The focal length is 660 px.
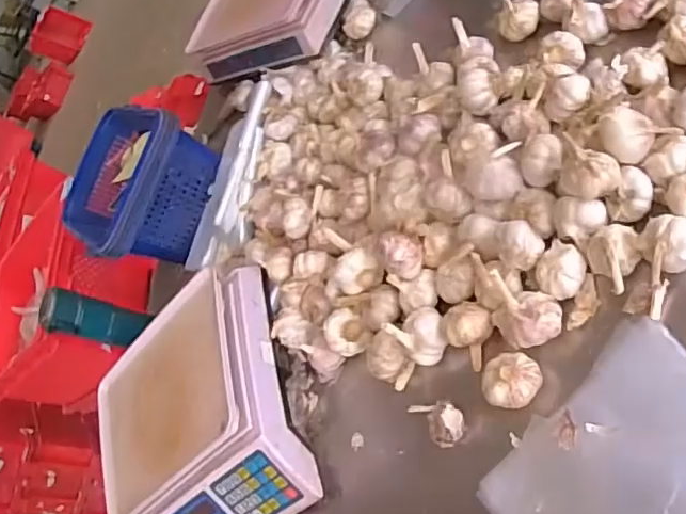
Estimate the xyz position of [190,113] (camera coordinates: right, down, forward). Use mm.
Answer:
(-450, -406, 1798)

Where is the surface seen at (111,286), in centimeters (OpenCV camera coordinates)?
(-54.6, 4.2, 146.1)

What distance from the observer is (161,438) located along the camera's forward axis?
0.79 metres

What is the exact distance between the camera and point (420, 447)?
65.1 centimetres

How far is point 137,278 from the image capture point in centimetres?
155.4

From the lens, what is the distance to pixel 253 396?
2.388ft

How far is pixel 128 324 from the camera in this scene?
3.313 feet

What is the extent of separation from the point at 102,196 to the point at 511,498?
0.94m

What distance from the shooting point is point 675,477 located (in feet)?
1.36

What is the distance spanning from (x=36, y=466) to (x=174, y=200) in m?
1.64

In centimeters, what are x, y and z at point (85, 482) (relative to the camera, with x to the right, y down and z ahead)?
(-104.0, 76.3, 227.0)

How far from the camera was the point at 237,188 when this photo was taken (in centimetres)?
93.1

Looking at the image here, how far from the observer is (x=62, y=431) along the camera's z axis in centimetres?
225.8

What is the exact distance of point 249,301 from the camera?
2.680 ft
